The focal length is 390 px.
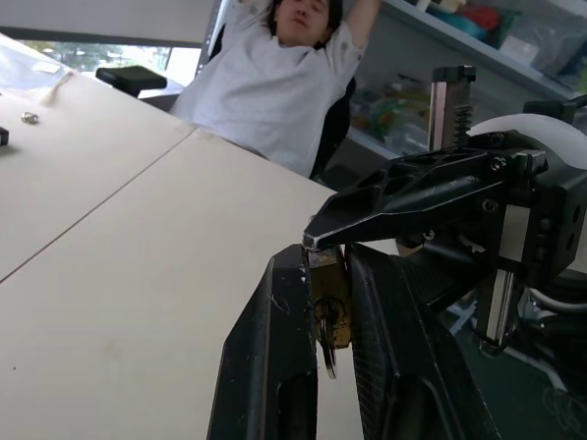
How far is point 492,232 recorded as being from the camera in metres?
0.13

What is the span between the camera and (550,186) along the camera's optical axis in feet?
0.38

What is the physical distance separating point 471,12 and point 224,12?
32.77 inches

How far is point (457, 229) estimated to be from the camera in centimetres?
13.9

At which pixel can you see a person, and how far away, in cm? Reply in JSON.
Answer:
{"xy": [289, 78], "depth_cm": 94.9}

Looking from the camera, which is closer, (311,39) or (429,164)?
(429,164)

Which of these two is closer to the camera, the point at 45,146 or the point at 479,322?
the point at 479,322

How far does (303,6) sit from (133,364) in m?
0.94

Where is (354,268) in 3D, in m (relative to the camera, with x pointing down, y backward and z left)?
(0.010, -0.083, -0.013)

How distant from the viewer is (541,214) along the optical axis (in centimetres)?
11.8

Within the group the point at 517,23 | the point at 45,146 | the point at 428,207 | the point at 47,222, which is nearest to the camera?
the point at 428,207

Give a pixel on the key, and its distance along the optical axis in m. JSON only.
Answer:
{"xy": [326, 355], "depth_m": 0.099}

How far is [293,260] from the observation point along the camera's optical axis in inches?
3.35

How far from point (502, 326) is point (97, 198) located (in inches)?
15.51

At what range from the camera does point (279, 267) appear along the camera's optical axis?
8.3 centimetres

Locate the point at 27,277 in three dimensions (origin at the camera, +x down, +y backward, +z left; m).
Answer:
(0.043, -0.286, 0.200)

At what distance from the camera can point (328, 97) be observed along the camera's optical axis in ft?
3.35

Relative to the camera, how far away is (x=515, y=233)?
124 millimetres
